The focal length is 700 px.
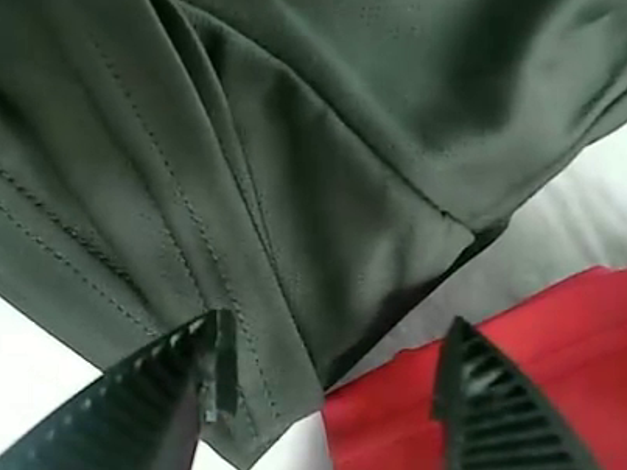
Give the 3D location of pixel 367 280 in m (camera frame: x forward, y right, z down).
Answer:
(0.168, 0.013, 0.011)

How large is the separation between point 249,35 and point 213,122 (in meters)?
0.021

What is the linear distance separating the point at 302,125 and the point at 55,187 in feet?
0.184

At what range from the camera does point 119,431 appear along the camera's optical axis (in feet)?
0.316

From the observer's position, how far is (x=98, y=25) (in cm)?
14.1

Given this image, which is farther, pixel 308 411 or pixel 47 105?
pixel 308 411

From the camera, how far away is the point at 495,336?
14.9 cm

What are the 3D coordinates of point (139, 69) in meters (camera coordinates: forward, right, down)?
(0.144, -0.036, -0.034)

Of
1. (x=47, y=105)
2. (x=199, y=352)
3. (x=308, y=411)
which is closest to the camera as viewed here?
(x=199, y=352)

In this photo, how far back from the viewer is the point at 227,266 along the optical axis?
0.159m

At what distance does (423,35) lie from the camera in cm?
16.2

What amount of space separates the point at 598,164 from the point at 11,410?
0.153 meters

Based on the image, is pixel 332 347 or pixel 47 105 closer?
pixel 47 105

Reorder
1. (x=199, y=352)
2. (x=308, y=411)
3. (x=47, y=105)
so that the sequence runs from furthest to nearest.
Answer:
1. (x=308, y=411)
2. (x=47, y=105)
3. (x=199, y=352)

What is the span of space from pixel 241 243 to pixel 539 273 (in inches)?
3.08

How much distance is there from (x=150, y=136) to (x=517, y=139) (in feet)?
0.270

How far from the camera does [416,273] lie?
0.556 feet

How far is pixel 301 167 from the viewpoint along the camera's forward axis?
0.160 meters

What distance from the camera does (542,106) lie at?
16.4cm

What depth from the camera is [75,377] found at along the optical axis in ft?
0.527

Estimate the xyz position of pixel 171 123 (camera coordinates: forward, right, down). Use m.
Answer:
(0.147, -0.030, -0.024)

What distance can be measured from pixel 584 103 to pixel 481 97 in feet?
0.091

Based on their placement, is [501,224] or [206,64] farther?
[501,224]
